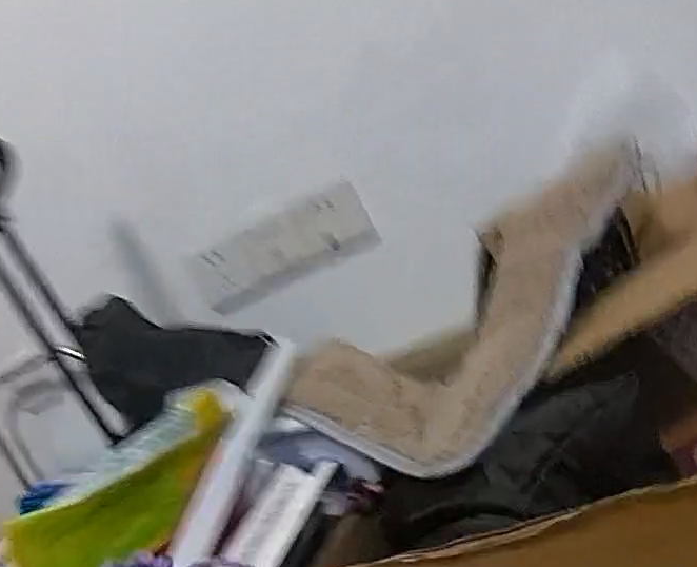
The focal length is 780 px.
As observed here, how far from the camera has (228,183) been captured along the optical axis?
3.300 ft

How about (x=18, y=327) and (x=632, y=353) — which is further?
(x=18, y=327)

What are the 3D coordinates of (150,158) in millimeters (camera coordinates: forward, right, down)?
(1026, -262, -176)

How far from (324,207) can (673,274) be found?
0.57m

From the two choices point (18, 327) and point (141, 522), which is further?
point (18, 327)

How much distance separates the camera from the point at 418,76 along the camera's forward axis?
2.930 ft

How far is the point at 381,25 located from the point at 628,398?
0.62 meters

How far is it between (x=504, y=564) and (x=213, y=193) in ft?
2.42

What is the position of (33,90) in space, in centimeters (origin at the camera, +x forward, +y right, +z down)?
(104.6, -44.3, -30.0)

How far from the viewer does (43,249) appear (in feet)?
3.68

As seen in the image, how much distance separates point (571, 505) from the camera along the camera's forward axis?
0.41 meters

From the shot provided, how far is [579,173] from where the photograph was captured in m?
0.62

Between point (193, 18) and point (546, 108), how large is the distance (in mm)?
443

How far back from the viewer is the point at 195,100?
983 millimetres

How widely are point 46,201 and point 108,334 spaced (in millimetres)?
338

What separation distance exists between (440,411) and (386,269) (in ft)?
1.60

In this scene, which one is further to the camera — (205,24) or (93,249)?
(93,249)

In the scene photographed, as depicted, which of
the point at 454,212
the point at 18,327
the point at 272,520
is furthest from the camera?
the point at 18,327

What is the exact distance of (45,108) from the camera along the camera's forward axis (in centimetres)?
104.9

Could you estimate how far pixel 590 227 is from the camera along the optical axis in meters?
0.55

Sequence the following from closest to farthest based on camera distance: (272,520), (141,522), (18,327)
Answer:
(272,520) → (141,522) → (18,327)

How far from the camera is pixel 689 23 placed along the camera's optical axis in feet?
2.55

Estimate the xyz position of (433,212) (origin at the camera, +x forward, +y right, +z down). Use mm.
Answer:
(938, 100, -87)
